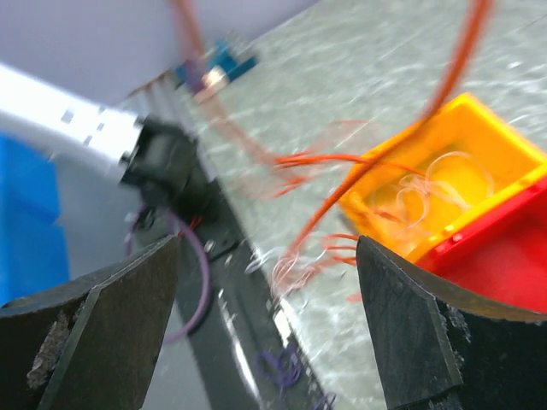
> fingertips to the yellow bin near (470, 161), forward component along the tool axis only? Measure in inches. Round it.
9 in.
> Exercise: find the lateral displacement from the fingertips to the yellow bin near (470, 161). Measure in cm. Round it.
24 cm to the right.
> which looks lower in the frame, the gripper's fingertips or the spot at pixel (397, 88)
The gripper's fingertips.
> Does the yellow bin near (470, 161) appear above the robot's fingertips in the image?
Yes.
